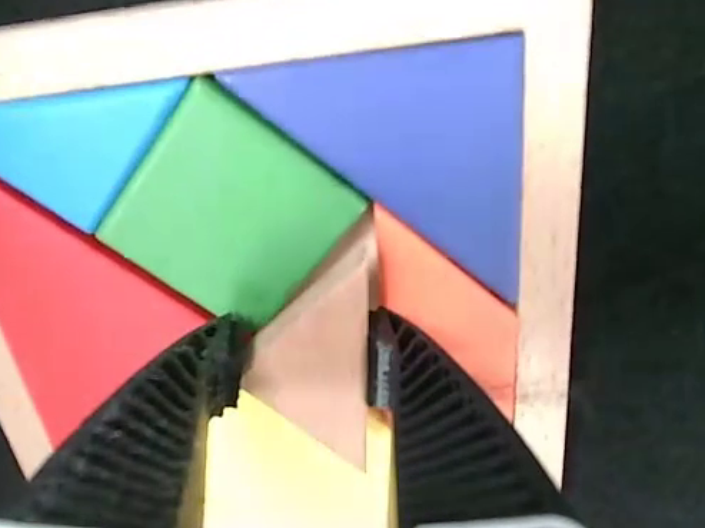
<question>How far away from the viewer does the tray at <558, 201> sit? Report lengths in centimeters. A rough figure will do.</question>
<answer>about 13 cm</answer>
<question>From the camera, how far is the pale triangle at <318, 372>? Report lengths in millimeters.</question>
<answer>about 130 mm</answer>
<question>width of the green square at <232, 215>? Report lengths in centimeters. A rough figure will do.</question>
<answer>about 4 cm</answer>
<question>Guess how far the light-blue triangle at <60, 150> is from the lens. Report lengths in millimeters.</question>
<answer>about 122 mm</answer>
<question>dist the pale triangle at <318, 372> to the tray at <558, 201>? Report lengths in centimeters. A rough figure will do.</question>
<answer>about 6 cm</answer>
